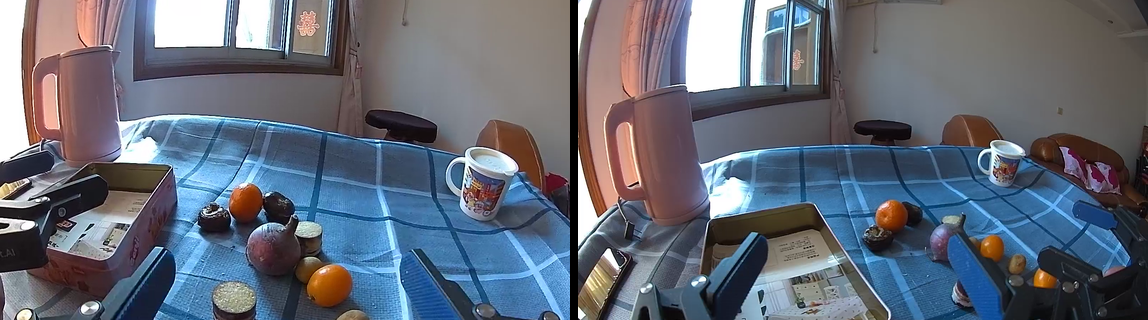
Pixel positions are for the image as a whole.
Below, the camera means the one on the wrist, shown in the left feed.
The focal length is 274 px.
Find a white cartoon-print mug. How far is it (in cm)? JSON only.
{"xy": [484, 183], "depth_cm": 33.3}
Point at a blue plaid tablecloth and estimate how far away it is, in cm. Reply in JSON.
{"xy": [373, 186], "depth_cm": 44.6}
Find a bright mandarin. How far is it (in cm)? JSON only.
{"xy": [246, 203], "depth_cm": 31.4}
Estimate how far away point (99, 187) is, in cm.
13.5
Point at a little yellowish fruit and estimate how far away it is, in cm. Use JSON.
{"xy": [308, 269], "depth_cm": 23.6}
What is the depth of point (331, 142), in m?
0.497
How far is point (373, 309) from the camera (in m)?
0.214
